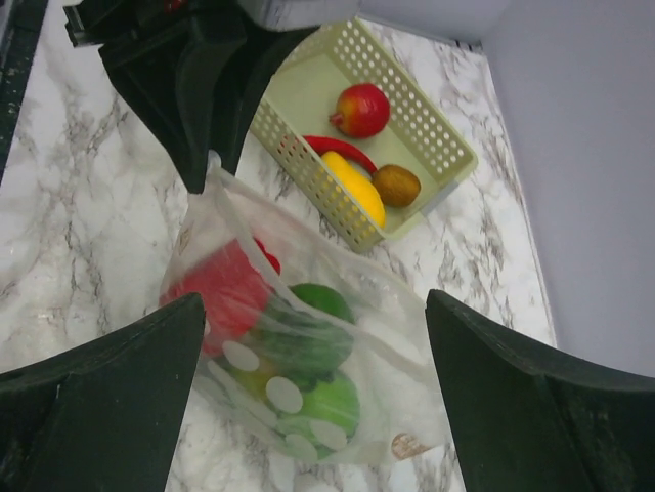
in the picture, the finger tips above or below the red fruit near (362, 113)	below
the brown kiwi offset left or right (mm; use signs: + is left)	-95
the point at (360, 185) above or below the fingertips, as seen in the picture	above
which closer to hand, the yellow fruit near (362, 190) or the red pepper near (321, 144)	yellow fruit
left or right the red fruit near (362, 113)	right
